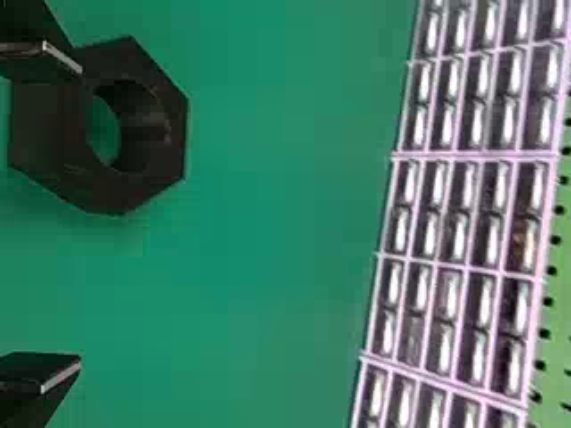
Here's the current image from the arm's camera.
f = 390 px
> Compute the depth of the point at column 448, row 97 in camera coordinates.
617 millimetres
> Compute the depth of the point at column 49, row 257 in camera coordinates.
224 millimetres
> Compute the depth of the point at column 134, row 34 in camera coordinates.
258 millimetres
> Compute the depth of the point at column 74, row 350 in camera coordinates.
240 millimetres
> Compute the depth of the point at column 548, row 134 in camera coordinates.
532 millimetres
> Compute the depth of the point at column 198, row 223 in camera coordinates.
322 millimetres
